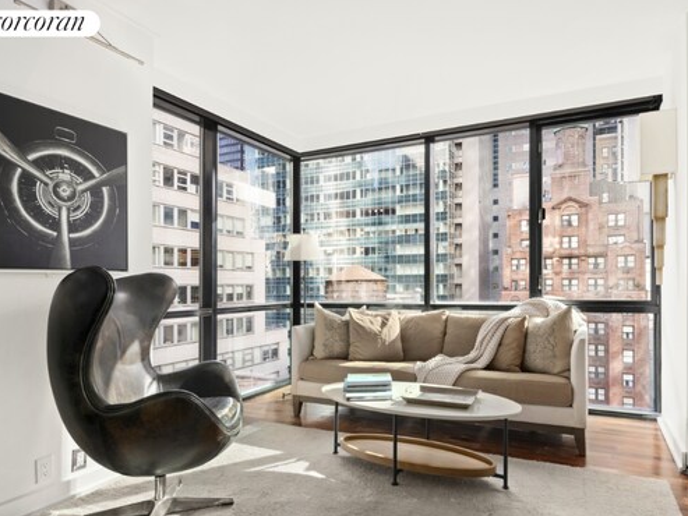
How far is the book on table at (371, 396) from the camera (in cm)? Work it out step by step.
Edges: (344, 397), (392, 395)
Physical size ≈ 27.8 cm
Size in pixels = √((392 - 344)² + (397 - 395)²) = 48 px
Focal length ≈ 470 px
Depth = focal length × physical size / size in pixels = 470 × 27.8 / 48 = 272.2 cm
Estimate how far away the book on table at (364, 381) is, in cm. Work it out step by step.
Edges: (343, 383), (392, 381)
Physical size ≈ 28.8 cm
Size in pixels = √((392 - 343)² + (383 - 381)²) = 49 px
Depth = focal length × physical size / size in pixels = 470 × 28.8 / 49 = 276.2 cm
